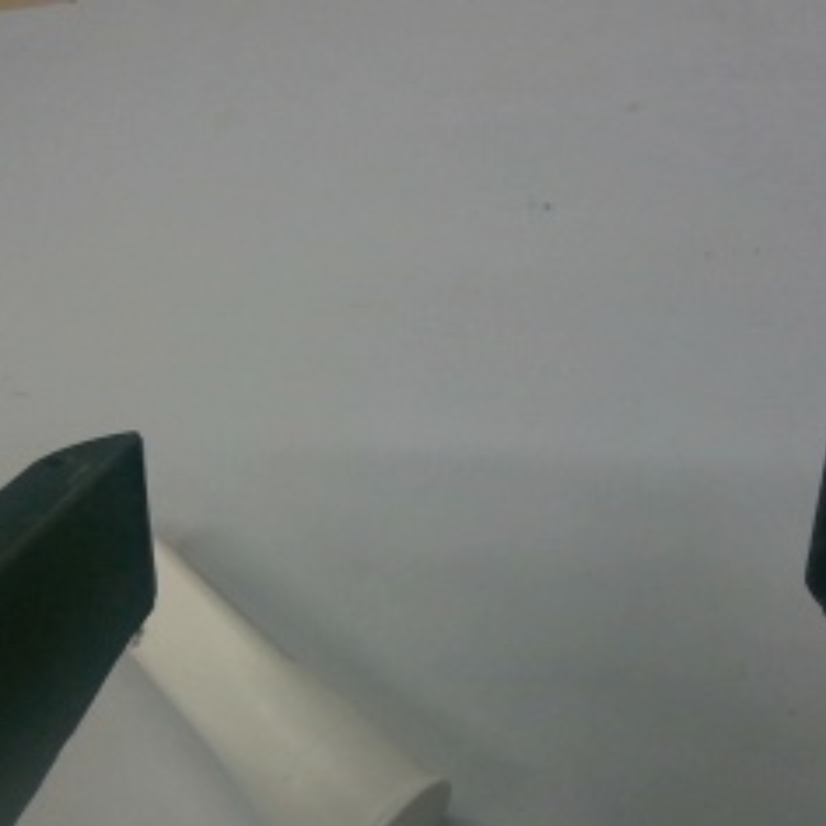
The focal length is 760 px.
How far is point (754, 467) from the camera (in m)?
0.163
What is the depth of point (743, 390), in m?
0.175
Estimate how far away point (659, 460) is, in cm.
17.0
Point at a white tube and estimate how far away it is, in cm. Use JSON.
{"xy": [281, 726], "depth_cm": 13.3}
